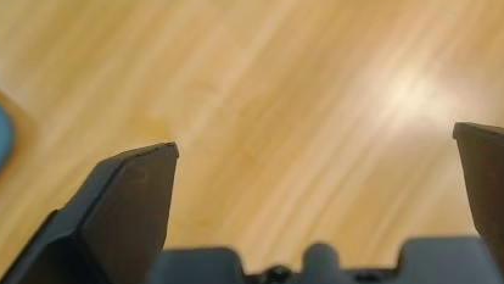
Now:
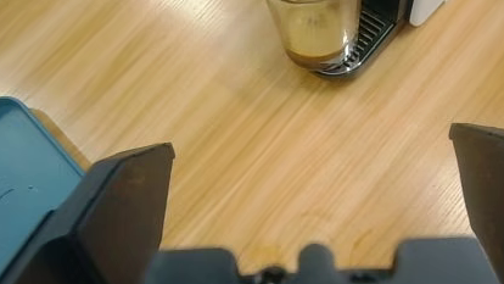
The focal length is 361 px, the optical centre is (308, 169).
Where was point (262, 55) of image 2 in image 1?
out of view
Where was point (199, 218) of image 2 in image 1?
[74, 97]
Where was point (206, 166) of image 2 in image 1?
[75, 41]
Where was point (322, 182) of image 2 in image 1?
[204, 52]
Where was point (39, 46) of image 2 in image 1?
out of view
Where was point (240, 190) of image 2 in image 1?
[117, 65]
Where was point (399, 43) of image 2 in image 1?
out of view
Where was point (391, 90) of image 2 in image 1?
out of view
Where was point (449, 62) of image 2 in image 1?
out of view
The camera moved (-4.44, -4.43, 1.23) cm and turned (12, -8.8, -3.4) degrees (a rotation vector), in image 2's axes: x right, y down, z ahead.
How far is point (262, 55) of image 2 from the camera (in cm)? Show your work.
In image 1: out of view, so can't triangulate
Estimated depth ≈ 34.2 cm
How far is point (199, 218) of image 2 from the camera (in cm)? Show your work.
In image 1: (74, 97)
Lens distortion: small
Corrected for the turn = (74, 97) rotated by (-12, 8.8, 3.4) degrees = (152, 165)
Disparity in y = 165 − 218 = -53 px
Pixels from centre = 165 − 169 = -4 px
Depth = (focal length × move down − pixels from centre × move ahead) / disparity = (361 × (-4.43) − (-4) × 1.23) / (-53) = (-1599.23 − (-4.92)) / (-53) = -1594.31 / (-53) = 30.1 cm
